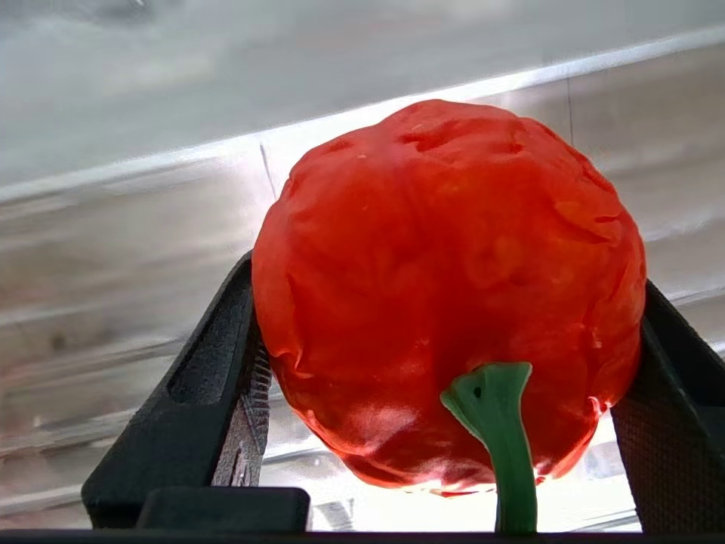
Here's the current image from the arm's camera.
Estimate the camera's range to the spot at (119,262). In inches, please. 8.8 inches
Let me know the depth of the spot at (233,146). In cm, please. 20.7 centimeters
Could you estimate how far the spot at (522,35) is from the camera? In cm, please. 19.2 centimeters
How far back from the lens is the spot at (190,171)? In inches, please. 8.3 inches
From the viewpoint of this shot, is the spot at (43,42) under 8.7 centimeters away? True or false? False
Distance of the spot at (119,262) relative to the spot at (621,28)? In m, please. 0.229 meters
